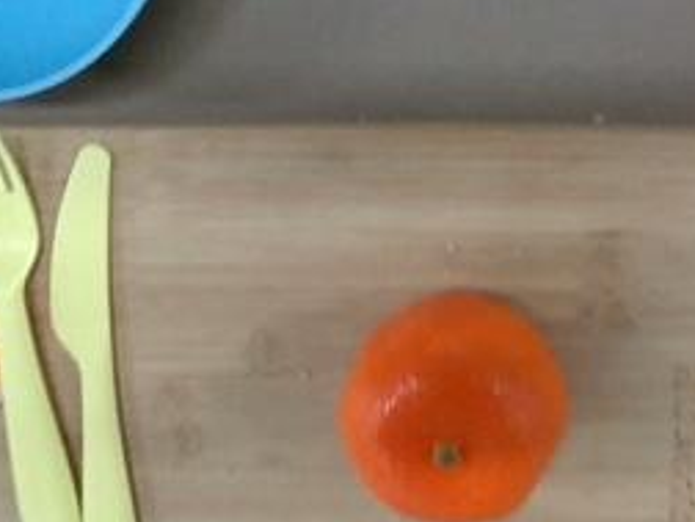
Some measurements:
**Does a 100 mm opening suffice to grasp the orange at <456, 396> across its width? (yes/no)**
yes

